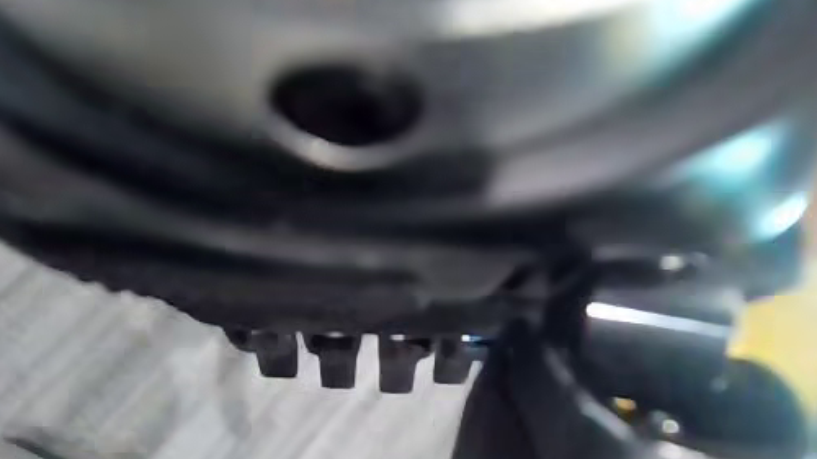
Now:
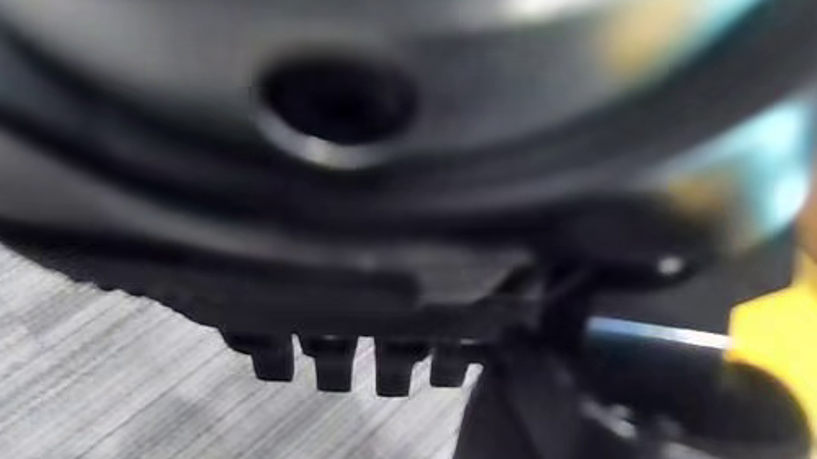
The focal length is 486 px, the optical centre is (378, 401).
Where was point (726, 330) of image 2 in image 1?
on the gripper
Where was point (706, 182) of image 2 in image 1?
moved
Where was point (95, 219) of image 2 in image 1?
on the gripper
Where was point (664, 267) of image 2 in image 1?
on the gripper
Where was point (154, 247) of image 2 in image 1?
on the gripper
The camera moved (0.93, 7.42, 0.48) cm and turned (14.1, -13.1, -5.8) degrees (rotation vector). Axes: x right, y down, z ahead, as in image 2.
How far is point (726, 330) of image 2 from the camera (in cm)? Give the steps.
In image 1: it moves with the camera, so can't triangulate
Depth ≈ 4.8 cm
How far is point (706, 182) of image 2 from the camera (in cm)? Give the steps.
In image 1: it moved, so can't triangulate
Depth ≈ 4.2 cm
